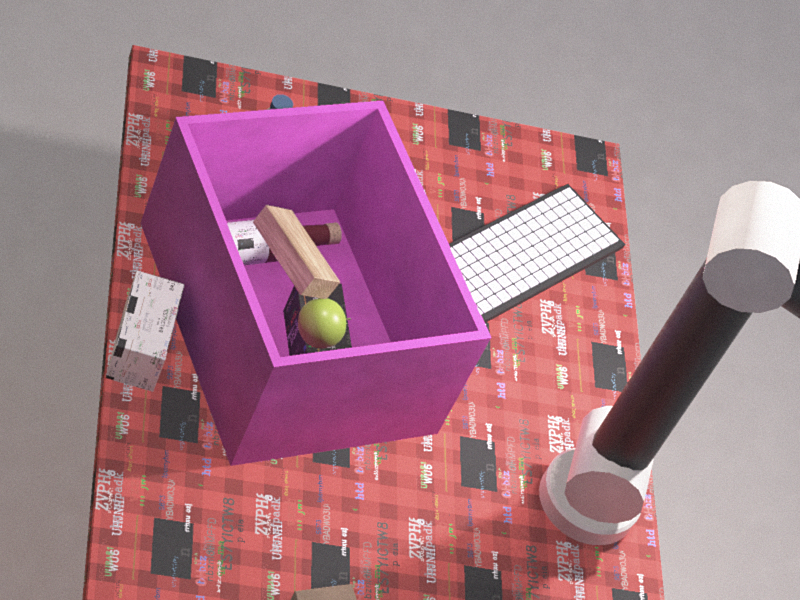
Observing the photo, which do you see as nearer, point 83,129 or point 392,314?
point 392,314

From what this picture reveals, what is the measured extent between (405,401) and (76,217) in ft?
4.575

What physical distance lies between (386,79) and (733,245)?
2.130m

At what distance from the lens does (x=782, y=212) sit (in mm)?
2597

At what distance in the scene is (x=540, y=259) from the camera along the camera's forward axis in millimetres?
3261

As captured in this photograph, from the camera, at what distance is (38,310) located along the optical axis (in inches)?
157.46

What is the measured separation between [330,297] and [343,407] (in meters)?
0.202

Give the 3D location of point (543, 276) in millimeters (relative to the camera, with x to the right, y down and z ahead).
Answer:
(205, -34, 3243)

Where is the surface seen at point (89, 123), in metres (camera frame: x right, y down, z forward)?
(-0.589, -0.335, 4.303)

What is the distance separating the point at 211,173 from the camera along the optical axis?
304.4 cm

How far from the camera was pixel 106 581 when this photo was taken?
274.3cm

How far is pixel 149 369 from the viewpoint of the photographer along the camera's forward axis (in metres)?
2.900

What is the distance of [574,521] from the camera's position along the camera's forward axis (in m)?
2.969

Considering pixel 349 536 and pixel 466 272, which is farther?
pixel 466 272

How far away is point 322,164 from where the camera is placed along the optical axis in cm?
311.9

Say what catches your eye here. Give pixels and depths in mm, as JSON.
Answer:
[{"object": "block", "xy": [296, 252], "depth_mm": 2918}]

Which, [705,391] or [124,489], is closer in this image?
[124,489]

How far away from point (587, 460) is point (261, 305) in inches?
19.60
